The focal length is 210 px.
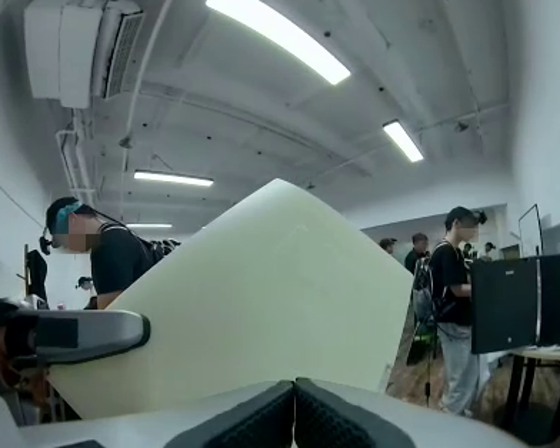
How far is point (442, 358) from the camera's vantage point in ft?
6.108

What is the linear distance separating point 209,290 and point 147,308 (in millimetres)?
50

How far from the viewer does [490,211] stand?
10.189 ft

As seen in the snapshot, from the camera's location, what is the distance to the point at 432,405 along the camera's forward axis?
1.119m

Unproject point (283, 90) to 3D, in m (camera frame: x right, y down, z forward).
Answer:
(0.026, -1.698, 2.634)

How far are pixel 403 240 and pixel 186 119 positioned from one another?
4.719 meters

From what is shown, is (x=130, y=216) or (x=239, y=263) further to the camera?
(x=130, y=216)

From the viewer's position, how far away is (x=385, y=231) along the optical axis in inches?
185.49

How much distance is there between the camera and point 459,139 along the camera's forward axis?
10.036ft

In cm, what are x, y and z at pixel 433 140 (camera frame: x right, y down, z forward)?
(259.5, -157.1, 324.5)

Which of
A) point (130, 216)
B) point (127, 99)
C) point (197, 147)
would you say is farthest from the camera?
point (130, 216)

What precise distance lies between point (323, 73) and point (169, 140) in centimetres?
283.9

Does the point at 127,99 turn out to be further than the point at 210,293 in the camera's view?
Yes

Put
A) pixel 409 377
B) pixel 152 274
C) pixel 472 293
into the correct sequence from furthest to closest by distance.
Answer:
pixel 409 377 > pixel 472 293 > pixel 152 274

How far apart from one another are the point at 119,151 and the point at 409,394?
17.588ft

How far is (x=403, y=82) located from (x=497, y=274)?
243.8 cm

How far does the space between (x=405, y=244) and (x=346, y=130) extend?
9.006 ft

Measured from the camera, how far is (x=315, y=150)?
12.581 ft

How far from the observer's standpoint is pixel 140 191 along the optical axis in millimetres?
5074

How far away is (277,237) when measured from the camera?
0.217 metres

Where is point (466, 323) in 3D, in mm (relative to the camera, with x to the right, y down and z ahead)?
(1193, 576, 988)

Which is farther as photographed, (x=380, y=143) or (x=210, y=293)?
(x=380, y=143)

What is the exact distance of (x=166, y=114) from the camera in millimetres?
2895
